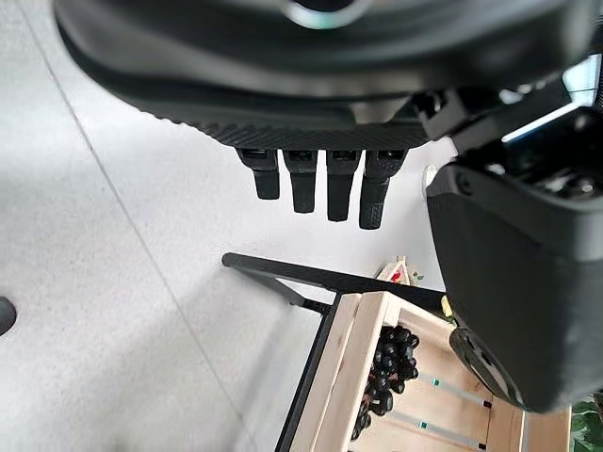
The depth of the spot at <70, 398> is 42.9 centimetres.
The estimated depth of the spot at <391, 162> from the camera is 11.2 centimetres.
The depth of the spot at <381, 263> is 137.3 centimetres.
